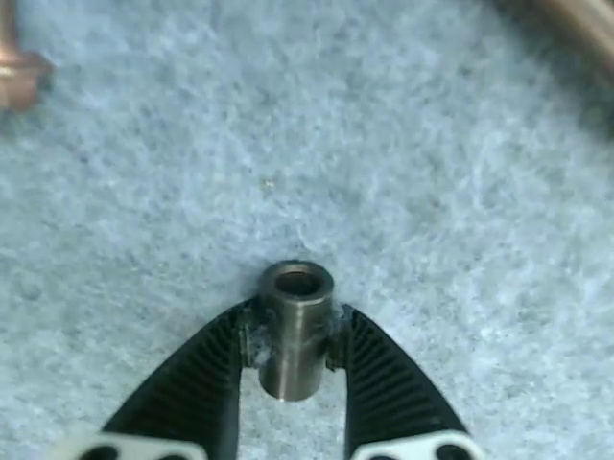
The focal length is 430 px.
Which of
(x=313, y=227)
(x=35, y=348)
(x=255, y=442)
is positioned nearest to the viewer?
(x=313, y=227)

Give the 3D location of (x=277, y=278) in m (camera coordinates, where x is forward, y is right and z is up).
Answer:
(0.104, -0.010, -0.012)

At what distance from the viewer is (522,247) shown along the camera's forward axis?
0.103 m

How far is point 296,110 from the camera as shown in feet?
0.289

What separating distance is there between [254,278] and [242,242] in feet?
0.035

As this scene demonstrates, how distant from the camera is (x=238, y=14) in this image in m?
0.080

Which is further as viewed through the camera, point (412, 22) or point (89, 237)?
point (89, 237)

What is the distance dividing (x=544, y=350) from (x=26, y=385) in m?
0.154

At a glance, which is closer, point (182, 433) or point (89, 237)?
point (182, 433)

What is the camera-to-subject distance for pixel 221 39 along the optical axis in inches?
3.22

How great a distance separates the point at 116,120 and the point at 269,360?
6.6 cm

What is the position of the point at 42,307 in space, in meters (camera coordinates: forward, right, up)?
(0.116, -0.074, -0.021)

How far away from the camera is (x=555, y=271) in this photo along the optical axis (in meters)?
0.107

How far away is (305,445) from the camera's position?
0.147 metres

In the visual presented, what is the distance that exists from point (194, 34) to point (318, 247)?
5.2 cm

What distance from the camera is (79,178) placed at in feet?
0.316

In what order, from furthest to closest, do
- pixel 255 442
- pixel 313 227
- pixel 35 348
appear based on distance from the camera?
pixel 255 442 → pixel 35 348 → pixel 313 227

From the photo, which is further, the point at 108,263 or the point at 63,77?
the point at 108,263

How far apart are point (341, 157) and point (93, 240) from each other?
0.206 feet

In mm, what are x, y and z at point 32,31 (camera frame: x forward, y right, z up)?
(81, -54, 38)

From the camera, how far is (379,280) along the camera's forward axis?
4.29 inches

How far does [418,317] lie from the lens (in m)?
0.115
